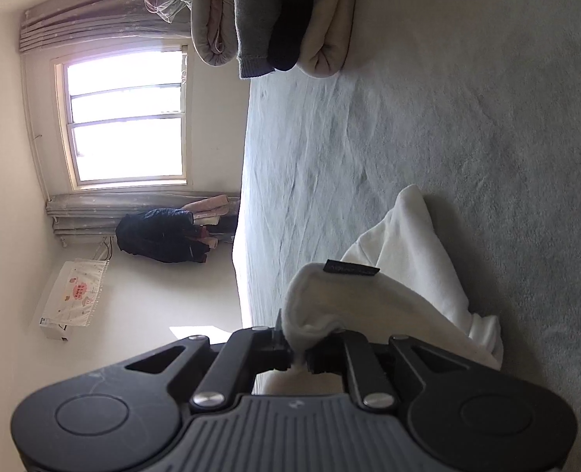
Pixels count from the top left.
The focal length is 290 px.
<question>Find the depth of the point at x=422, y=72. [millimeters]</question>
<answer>156 mm.</answer>
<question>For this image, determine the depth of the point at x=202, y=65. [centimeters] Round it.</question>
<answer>208 cm.</answer>
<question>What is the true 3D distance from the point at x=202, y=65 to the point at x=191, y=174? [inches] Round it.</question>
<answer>42 in.</answer>
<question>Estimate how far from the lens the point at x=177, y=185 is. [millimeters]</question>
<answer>2752 mm.</answer>
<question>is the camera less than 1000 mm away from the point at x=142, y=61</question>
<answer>No.</answer>
